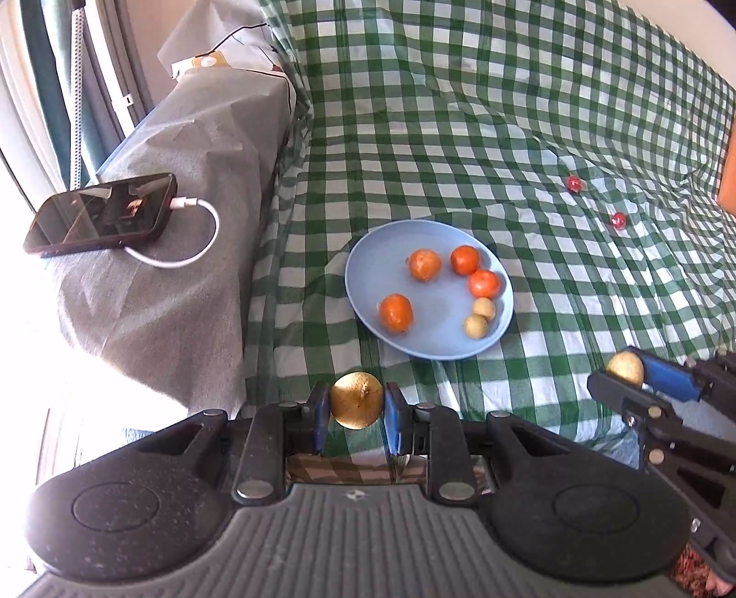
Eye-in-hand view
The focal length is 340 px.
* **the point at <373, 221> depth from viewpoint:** 0.464 meters
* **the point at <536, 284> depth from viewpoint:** 0.415 meters
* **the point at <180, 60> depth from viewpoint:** 0.485 meters
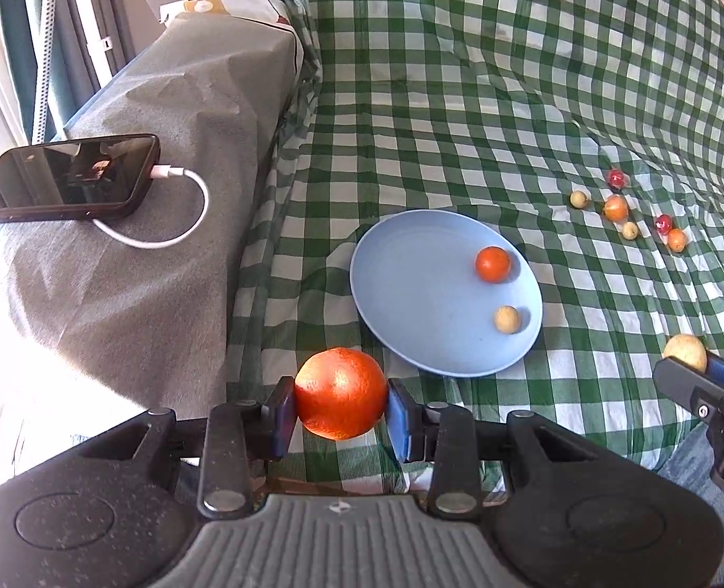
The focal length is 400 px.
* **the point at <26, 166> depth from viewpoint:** 0.209 meters
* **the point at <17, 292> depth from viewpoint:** 0.165 meters
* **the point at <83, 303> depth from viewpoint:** 0.186 meters
